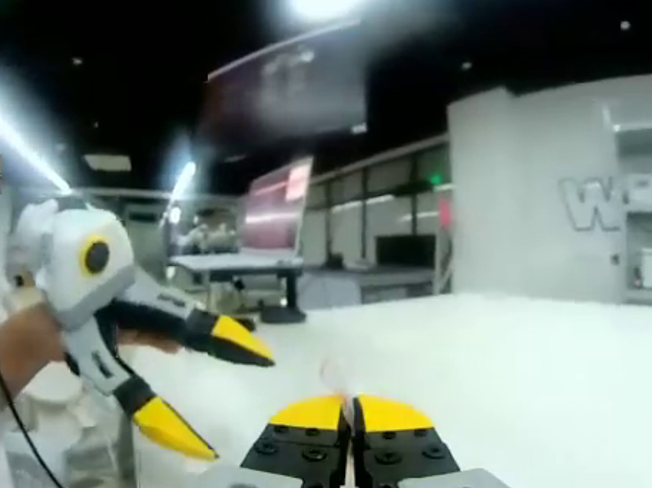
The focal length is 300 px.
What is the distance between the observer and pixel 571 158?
6.584 feet

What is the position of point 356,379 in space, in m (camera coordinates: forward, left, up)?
(0.333, -0.034, -0.161)

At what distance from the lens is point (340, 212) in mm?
5024

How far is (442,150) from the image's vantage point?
11.762 feet

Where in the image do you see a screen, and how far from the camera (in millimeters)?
[278, 208], 793 millimeters

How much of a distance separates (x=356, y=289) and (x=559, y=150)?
2.28 meters

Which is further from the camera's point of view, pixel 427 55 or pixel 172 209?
pixel 172 209

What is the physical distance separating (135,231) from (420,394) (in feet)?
17.27

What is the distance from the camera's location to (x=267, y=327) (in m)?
0.58

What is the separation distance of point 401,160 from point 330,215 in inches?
64.29

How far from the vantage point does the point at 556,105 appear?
2071 mm

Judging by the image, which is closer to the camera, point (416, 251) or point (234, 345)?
point (234, 345)

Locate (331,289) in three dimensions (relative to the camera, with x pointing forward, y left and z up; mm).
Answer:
(2488, -47, -378)

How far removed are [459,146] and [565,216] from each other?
1267 millimetres

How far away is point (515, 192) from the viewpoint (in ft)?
7.62

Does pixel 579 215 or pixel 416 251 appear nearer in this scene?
pixel 579 215

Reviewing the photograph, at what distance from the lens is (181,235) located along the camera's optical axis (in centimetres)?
476.9

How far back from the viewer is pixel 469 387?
29.2 cm
